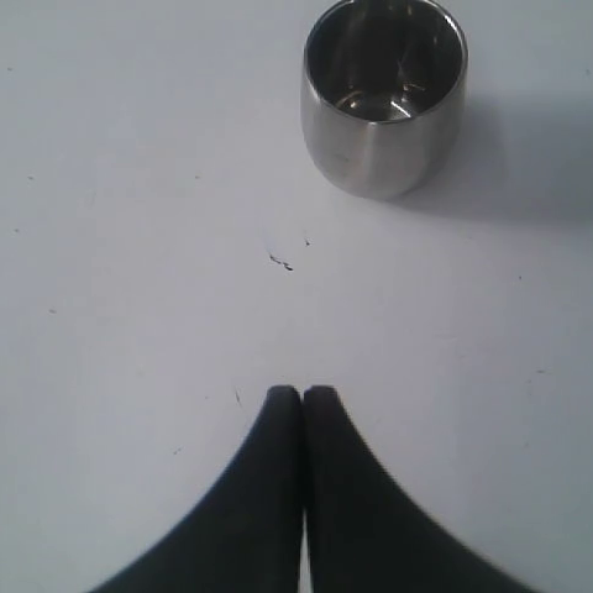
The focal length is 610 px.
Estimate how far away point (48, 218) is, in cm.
33.2
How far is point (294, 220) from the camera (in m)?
0.318
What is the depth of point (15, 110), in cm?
36.4
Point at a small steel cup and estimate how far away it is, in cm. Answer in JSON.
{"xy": [386, 61], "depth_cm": 29.8}
